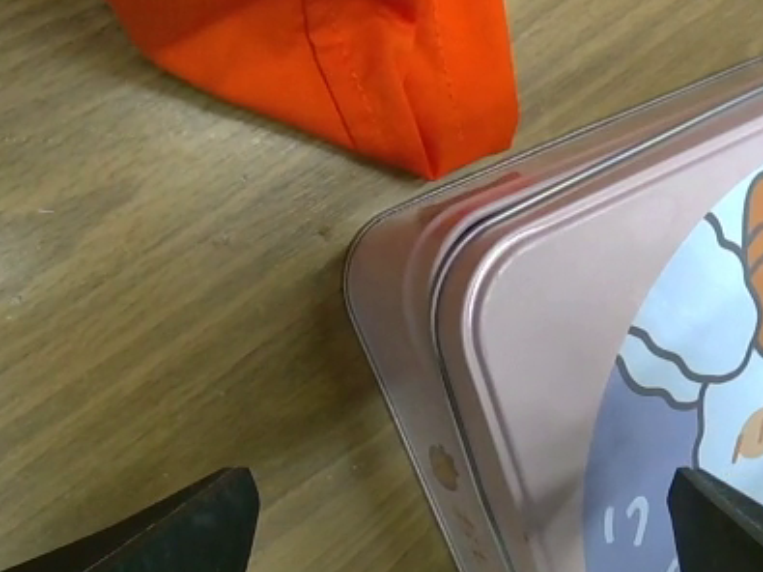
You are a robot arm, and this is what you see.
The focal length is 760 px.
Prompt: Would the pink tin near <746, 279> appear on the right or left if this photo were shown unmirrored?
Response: right

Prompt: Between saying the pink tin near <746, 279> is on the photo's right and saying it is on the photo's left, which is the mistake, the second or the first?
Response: the second

